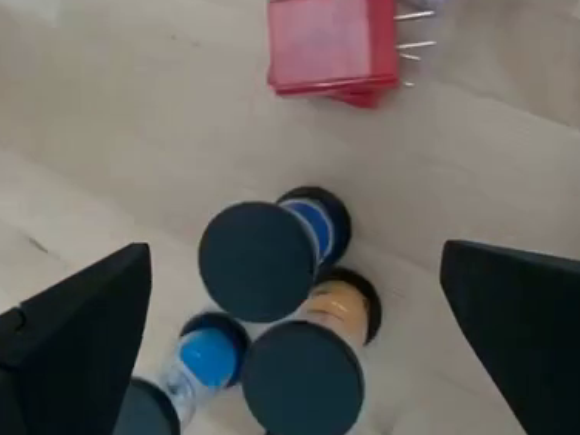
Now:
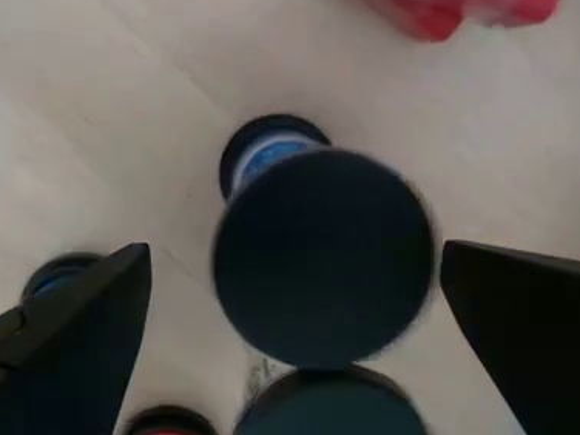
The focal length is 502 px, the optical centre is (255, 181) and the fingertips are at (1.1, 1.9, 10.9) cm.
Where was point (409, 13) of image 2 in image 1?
[343, 99]
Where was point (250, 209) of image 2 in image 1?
[209, 238]
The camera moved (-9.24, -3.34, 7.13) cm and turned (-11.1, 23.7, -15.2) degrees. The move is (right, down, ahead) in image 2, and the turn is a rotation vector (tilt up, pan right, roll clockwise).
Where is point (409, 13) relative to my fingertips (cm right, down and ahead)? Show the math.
Same point in image 1: (343, 99)
Lens distortion: small
Corrected for the turn = (343, 99) rotated by (11.1, -23.7, 15.2) degrees = (167, -7)
Parallax in x = 167 - 409 = -242 px
Pixels from centre = 167 - 255 = -88 px
Depth = (focal length * move right - pixels from centre * move ahead) / parallax = (502 * (-9.24) - (-88) * 7.13) / (-242) = (-4638.48 - (-627.44)) / (-242) = -4011.04 / (-242) = 16.6 cm
Right of the camera = (x - centre x) * depth / focal length = (409 - 255) * 16.6 / 502 = 5.1 cm
Down from the camera = (y - centre y) * depth / focal length = (13 - 181) * 16.6 / 502 = -5.6 cm
From the fingertips = (right, down, depth) - fingertips = (5.1, -5.6, 16.6) - (1.1, 1.9, 10.9) = (4.0, -7.5, 5.7) cm
Between the fingers? no
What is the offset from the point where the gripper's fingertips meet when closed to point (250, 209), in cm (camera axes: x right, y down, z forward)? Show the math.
Same point in image 1: (209, 238)
Lens distortion: small
Corrected for the turn = (209, 238) rotated by (11.1, -23.7, 15.2) degrees = (-23, 95)
Parallax in x = -23 - 250 = -273 px
Pixels from centre = -23 - 255 = -278 px
Depth = (focal length * move right - pixels from centre * move ahead) / parallax = (502 * (-9.24) - (-278) * 7.13) / (-273) = (-4638.48 - (-1982.14)) / (-273) = -2656.34 / (-273) = 9.7 cm
Right of the camera = (x - centre x) * depth / focal length = (250 - 255) * 9.7 / 502 = -0.1 cm
Down from the camera = (y - centre y) * depth / focal length = (209 - 181) * 9.7 / 502 = 0.5 cm
From the fingertips = (right, down, depth) - fingertips = (-0.1, 0.5, 9.7) - (1.1, 1.9, 10.9) = (-1.2, -1.4, -1.2) cm
Between the fingers? maybe
